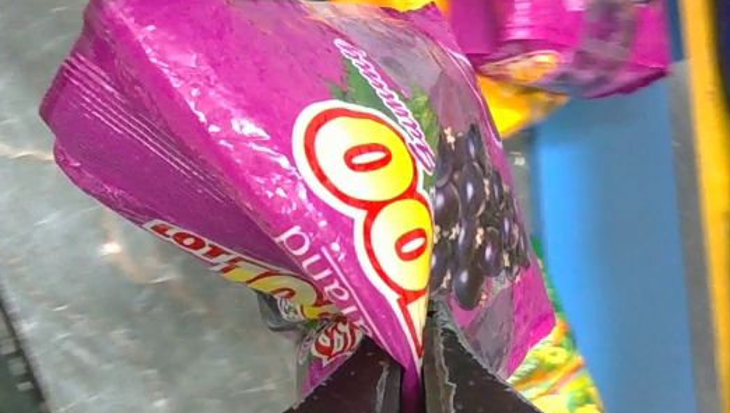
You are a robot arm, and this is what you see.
Is point (4, 185) nearer to the point the photo was taken from than point (562, 203)? Write 1 for yes and 0 for no.
Answer:
1
Is point (115, 80) nearer to the point the photo was taken from than point (48, 193)? Write 1 for yes and 0 for no.
Answer:
1
Is point (49, 39) nearer to the point the photo was taken from than point (169, 149)? Write 1 for yes and 0 for no.
Answer:
0
Camera distance of point (520, 24)? Use millimetres.
Answer:
289 millimeters
Distance from point (48, 193) to point (520, 24)? Use millimetres.
Answer:
225 millimeters
